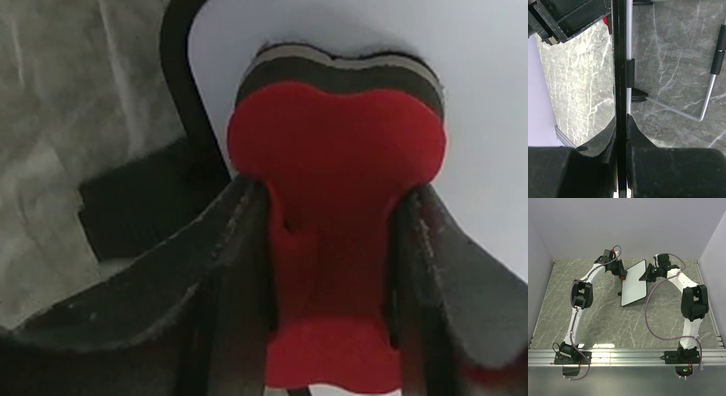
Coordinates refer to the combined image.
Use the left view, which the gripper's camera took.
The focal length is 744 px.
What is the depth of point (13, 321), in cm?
15.9
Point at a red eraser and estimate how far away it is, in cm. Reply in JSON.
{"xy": [337, 136], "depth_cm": 12.2}
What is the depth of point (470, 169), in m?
0.14
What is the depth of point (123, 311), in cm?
7.7
